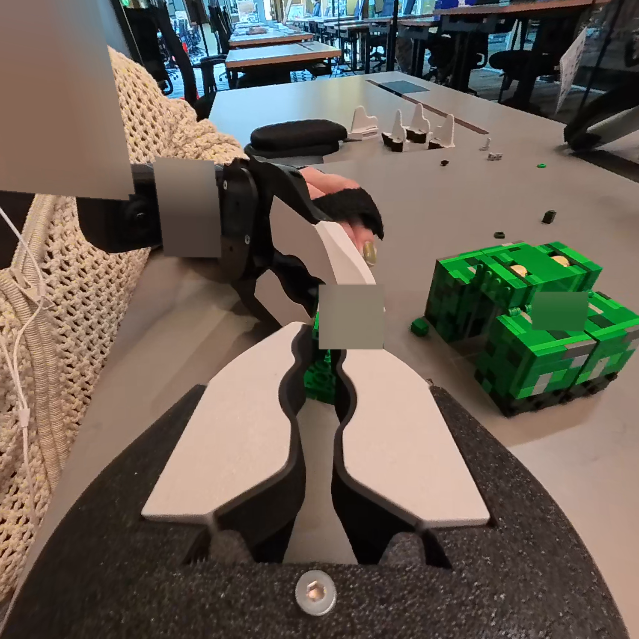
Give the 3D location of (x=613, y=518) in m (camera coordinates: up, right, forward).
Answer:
(-0.090, 0.131, 0.145)

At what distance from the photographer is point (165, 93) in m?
3.931

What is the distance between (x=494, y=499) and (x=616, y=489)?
0.148 meters

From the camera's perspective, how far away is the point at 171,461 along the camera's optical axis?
0.230 feet

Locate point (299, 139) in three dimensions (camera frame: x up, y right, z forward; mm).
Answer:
(327, -36, 677)

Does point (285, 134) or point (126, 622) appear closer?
point (126, 622)

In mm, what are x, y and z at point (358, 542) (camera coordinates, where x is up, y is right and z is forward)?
(-100, 17, 145)

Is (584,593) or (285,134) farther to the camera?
(285,134)

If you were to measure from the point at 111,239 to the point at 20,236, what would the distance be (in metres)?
0.064

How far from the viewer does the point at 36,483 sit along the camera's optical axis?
0.208m

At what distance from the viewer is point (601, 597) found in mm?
48

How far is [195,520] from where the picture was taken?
5.9 centimetres

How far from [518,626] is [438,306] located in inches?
8.36

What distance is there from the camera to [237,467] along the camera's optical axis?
2.72 inches

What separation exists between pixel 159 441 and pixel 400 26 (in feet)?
17.678

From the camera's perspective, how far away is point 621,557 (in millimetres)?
133

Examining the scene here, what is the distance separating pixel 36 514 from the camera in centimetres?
20.5

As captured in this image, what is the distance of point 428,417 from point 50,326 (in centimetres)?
24.2

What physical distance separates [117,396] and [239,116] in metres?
1.040

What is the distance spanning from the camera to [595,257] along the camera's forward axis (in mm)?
311
